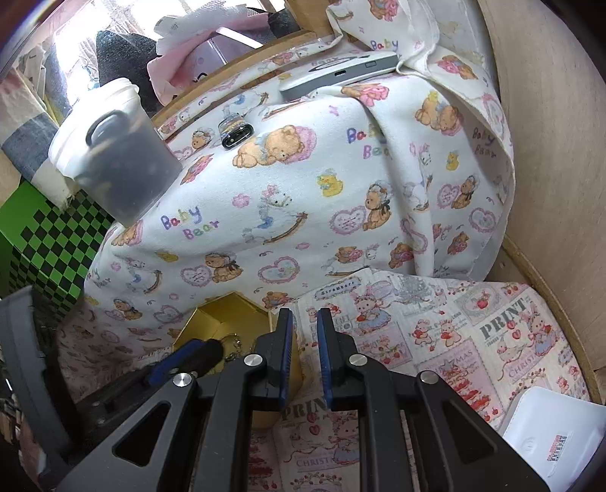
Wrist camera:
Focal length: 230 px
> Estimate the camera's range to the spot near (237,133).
About 13.1 cm.
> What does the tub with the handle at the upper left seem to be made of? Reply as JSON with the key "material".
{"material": "plastic"}
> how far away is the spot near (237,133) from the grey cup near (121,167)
About 9.1 cm.
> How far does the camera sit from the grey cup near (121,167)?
About 12.2 cm.
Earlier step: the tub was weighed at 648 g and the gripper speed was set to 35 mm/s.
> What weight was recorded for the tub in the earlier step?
The tub was recorded at 648 g.
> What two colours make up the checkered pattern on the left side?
Green and black
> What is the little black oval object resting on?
The cloth printed with teddy bears
